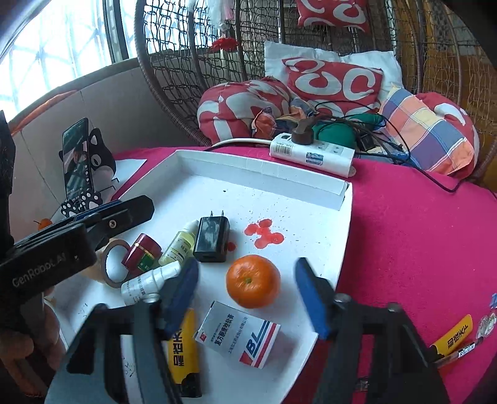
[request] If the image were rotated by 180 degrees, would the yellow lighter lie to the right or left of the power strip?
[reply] Right
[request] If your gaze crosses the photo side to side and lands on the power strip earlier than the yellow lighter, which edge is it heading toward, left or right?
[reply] Left
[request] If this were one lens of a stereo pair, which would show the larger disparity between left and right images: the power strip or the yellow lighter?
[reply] The yellow lighter
